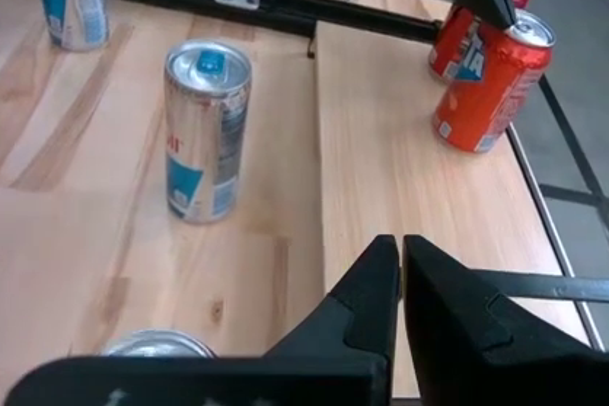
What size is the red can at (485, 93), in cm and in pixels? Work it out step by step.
True span: about 12.8 cm
Edge pixels: (455, 144), (533, 15)
Span in pixels = sqrt((533 - 455)^2 + (144 - 15)^2) = 151 px
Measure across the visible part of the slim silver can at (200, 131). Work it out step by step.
True span: about 4.7 cm
Edge pixels: (168, 131), (244, 131)
Span in pixels = 244 - 168 = 76 px
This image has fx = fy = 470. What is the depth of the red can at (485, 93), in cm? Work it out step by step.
Distance from the camera = focal length * true span / span in pixels = 470 * 12.8 / 151 = 39.8 cm
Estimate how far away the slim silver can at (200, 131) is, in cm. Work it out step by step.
Distance from the camera = focal length * true span / span in pixels = 470 * 4.7 / 76 = 29.1 cm
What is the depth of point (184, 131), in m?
0.298
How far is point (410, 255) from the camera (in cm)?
9.3
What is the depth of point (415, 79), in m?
0.507
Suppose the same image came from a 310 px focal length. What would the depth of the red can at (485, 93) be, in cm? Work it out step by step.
Distance from the camera = focal length * true span / span in pixels = 310 * 12.8 / 151 = 26.3 cm
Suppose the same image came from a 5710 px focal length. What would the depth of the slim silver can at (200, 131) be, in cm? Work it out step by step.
Distance from the camera = focal length * true span / span in pixels = 5710 * 4.7 / 76 = 353.1 cm
